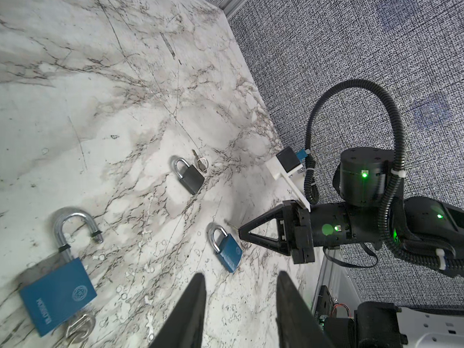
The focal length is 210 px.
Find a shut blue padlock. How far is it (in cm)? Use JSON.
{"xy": [228, 252], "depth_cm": 30.2}
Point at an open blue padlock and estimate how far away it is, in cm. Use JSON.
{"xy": [57, 293], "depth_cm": 15.8}
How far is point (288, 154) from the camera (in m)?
0.310
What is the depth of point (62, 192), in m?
0.191
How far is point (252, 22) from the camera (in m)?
0.638
